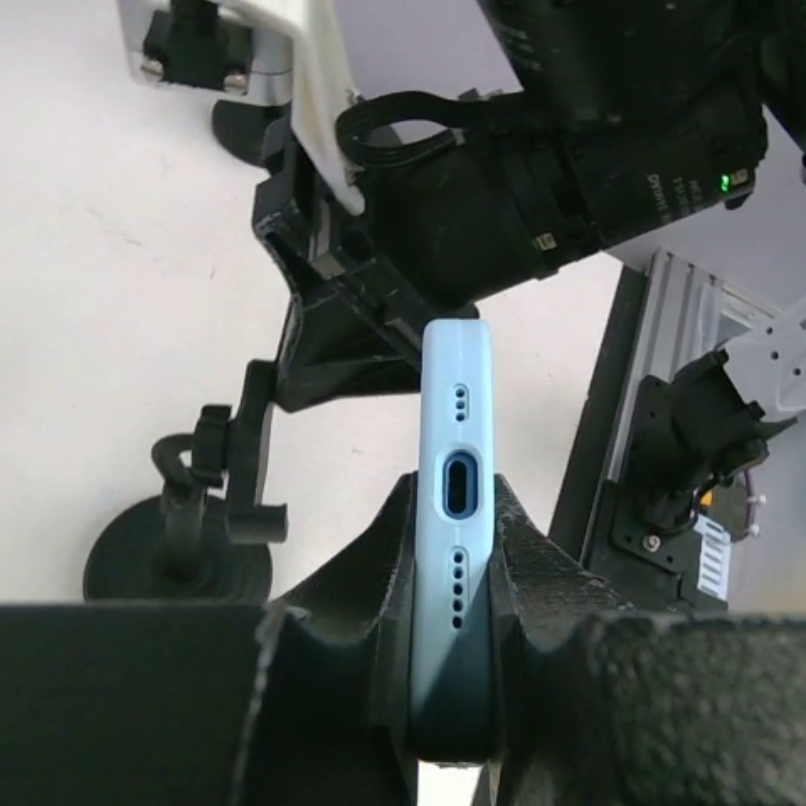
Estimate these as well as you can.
Can you estimate how long the phone near [456, 502] is? 0.071 meters
i need the depth for the phone near [456, 502] 0.108 meters
Test: the phone near [456, 502] width greater than 0.03 meters? (yes/no) no
